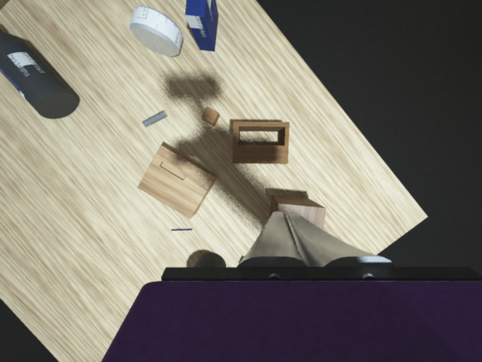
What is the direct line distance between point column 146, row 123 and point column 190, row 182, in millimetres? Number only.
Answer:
156
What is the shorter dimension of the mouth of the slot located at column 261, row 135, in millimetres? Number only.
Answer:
33
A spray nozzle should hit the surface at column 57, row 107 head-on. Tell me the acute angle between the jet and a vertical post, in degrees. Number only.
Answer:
90
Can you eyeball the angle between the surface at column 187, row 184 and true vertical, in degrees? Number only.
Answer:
90
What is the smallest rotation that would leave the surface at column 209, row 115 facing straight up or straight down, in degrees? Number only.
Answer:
0
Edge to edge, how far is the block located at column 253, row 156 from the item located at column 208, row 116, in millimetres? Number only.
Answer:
37
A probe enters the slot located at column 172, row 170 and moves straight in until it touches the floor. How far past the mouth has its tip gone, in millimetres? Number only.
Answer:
8
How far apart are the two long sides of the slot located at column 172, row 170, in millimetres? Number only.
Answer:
11
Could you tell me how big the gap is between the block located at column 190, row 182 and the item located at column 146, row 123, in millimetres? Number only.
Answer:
56
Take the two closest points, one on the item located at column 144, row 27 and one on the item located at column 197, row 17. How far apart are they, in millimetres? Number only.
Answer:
23
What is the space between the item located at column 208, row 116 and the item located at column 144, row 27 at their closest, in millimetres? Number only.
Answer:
111
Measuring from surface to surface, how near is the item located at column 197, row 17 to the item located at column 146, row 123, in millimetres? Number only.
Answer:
140
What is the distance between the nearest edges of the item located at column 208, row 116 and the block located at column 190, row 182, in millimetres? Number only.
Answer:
83
